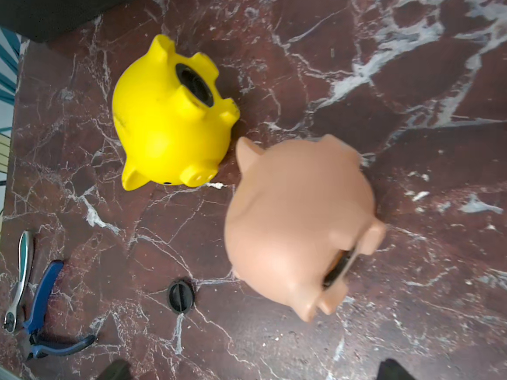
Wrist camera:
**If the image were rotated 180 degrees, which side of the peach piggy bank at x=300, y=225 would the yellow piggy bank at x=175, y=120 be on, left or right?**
Right.

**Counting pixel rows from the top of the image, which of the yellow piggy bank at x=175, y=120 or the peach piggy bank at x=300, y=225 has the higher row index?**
The peach piggy bank.

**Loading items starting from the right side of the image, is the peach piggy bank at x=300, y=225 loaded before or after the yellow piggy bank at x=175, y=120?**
Before.

